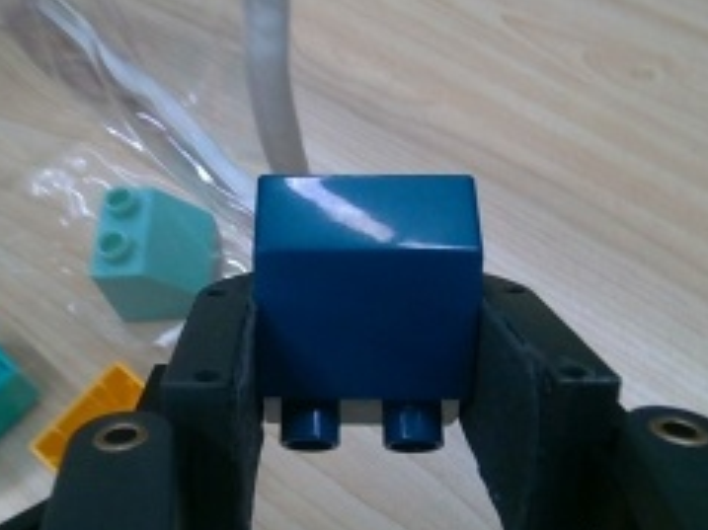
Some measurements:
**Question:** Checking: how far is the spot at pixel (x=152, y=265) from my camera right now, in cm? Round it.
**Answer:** Roughly 18 cm

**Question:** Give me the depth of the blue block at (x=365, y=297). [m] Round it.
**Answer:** Roughly 0.09 m

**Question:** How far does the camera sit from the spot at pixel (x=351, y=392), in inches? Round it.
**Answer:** Roughly 4 in

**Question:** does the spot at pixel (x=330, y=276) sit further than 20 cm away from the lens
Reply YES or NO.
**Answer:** NO

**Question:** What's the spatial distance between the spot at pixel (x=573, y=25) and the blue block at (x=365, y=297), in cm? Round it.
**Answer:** Roughly 23 cm

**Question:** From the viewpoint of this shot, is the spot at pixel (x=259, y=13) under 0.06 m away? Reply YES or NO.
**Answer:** NO

